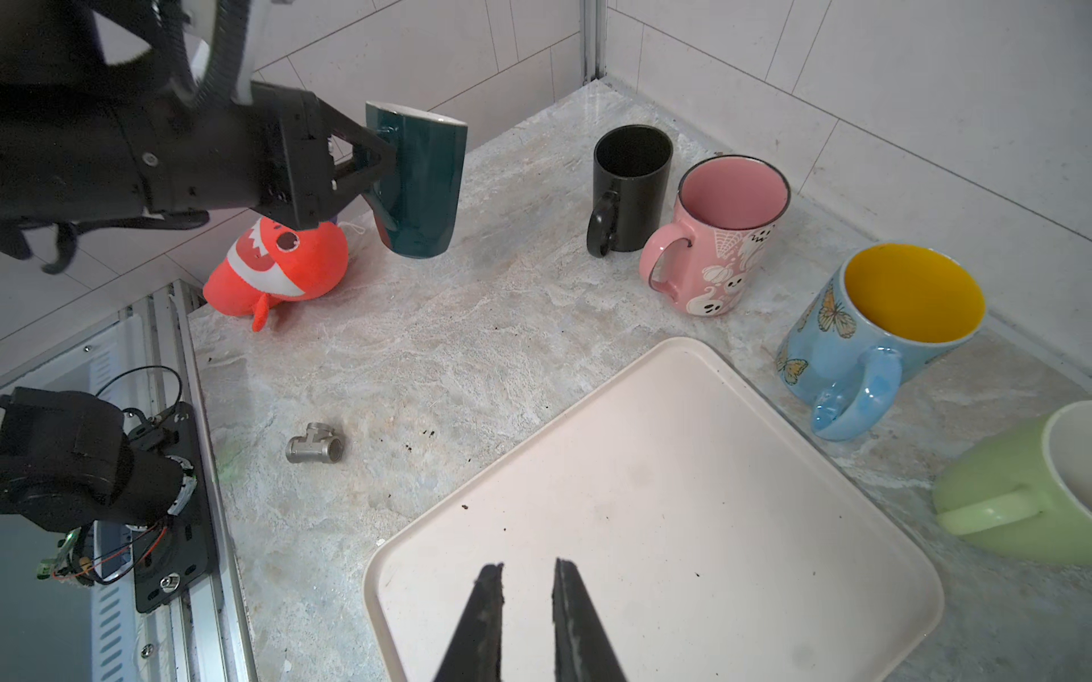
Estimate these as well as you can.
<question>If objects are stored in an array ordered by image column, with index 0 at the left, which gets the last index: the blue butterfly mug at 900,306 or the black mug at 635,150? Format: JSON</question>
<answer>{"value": "the blue butterfly mug"}</answer>
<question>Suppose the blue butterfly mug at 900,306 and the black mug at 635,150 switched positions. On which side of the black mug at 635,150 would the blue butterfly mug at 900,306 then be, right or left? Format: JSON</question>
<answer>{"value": "left"}</answer>
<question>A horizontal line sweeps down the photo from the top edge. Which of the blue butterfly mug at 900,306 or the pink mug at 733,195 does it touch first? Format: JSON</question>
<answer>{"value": "the pink mug"}</answer>
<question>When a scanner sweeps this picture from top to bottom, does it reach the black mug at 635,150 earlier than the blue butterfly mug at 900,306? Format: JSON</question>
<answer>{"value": "yes"}</answer>
